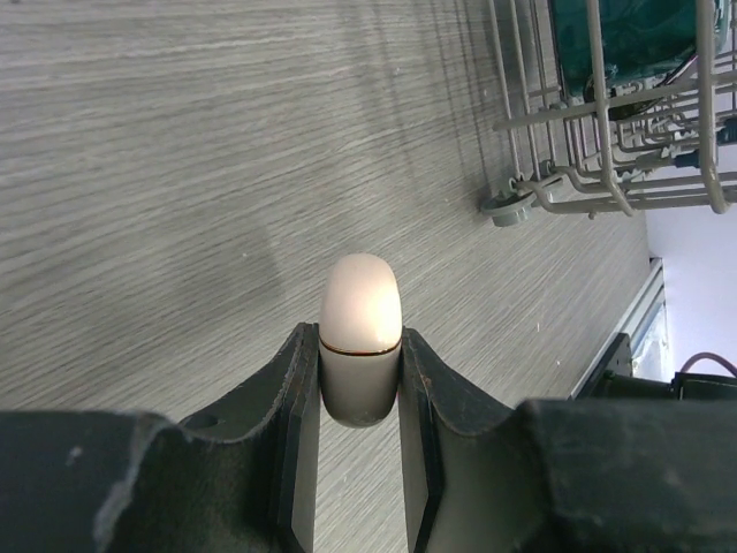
Less than 600 millimeters between the lens and the spot at (x=455, y=169)? Yes or no? yes
How far is the spot at (x=455, y=169) located from the spot at (x=415, y=222)? Reply in plain English. About 55 millimeters apart.
Find out if the spot at (x=425, y=51) is farther than 110 millimeters from the camera
Yes or no? yes
Is the spot at (x=415, y=222) set back farther from the camera than the spot at (x=126, y=254)? Yes or no? yes
How far away from the viewer does the spot at (x=174, y=319) sit? Reply in plain English. 167 millimeters or so.
